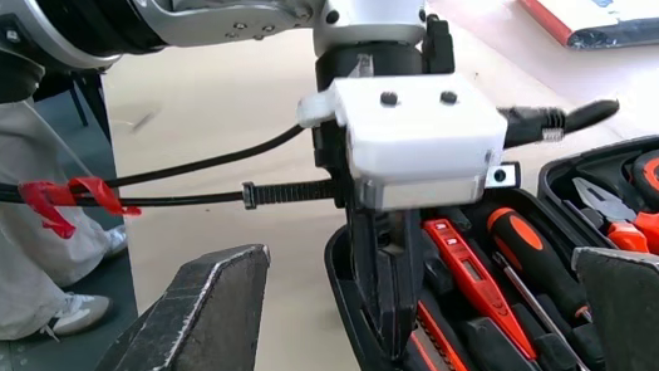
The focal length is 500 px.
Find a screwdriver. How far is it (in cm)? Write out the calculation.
Position in the image: (519, 242)
Opposite edges: (526, 279), (556, 253)
Size in the image = √((556 − 526)² + (279 − 253)²) = 40 px
Real size ≈ 2.2 cm
Depth = focal length × real size / size in the image = 500 × 2.2 / 40 = 27.5 cm
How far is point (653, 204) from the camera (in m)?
0.309
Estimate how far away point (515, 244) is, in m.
0.283
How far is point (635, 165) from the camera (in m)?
0.328
